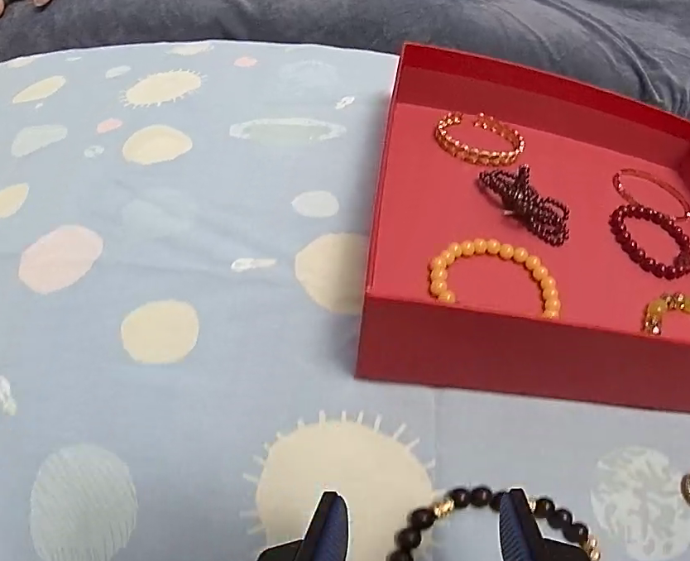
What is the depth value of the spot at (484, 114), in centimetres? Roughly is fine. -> 34
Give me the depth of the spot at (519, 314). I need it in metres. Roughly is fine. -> 0.16
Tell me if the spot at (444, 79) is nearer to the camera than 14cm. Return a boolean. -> false
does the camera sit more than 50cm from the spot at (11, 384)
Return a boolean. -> false
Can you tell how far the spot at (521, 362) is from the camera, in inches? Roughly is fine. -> 7
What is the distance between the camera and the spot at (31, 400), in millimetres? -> 177
